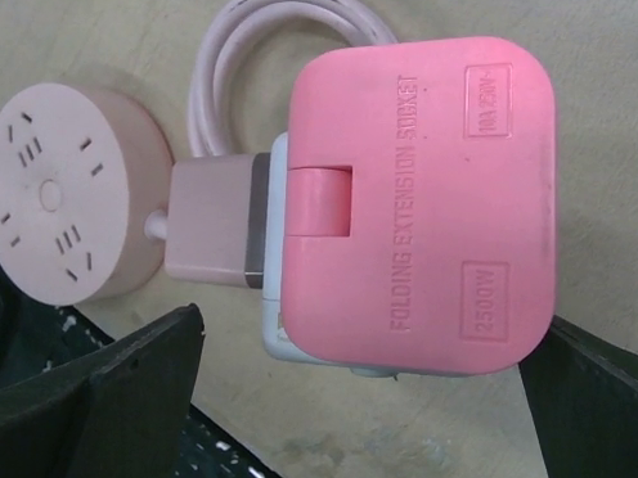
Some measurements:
Q: Please report the distance between the lens and the point at (85, 193). Roughly is fine.
A: 0.25 metres
Q: How far off is the point at (606, 369) from the point at (127, 202)? Roughly is fine.
A: 0.20 metres
Q: Is the point at (136, 226) less than 0.2 metres away from where the picture was taken? Reply YES or NO.
A: NO
Q: Please tell me the depth of the point at (398, 401) as seen from the camera. Roughly is fine.
A: 0.21 metres
Q: Find the distance between the point at (136, 226) and the point at (85, 193). Roughly is fine.
A: 0.03 metres
Q: The point at (585, 81) is how far from the camera? Roughly is fine.
A: 0.17 metres
Q: How far away does the point at (606, 369) sit from the point where this was shot? Roughly is fine.
A: 0.09 metres
